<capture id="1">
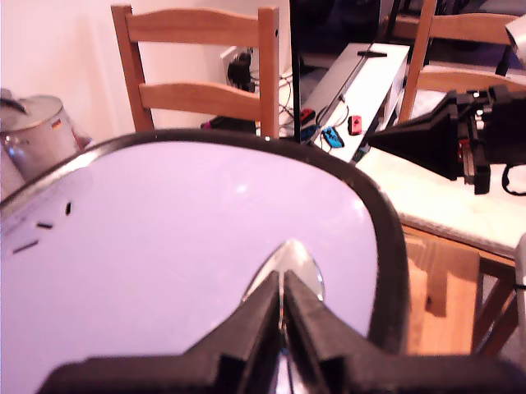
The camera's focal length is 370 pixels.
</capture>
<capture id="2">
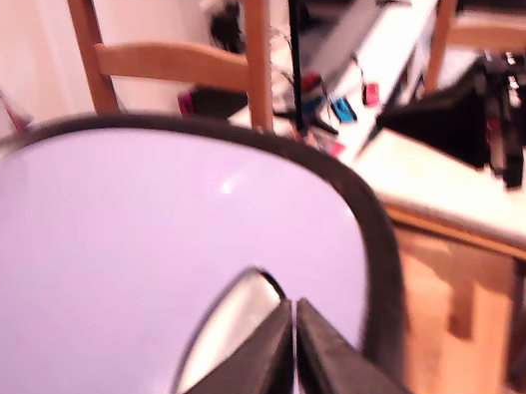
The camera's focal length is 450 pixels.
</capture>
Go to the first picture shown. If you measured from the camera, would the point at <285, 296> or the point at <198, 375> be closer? the point at <198, 375>
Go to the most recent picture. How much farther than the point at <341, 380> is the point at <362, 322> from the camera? 0.042 m
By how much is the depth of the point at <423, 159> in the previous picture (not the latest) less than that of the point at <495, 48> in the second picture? 0.405 m
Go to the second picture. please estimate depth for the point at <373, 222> 0.149 m
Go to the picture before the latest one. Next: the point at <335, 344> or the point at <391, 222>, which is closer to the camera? the point at <335, 344>
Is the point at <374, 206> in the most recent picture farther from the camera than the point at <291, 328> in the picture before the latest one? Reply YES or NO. YES
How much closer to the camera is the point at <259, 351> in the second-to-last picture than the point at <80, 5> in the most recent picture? 0.529 m
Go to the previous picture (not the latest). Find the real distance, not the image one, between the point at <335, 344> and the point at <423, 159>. 0.280 m
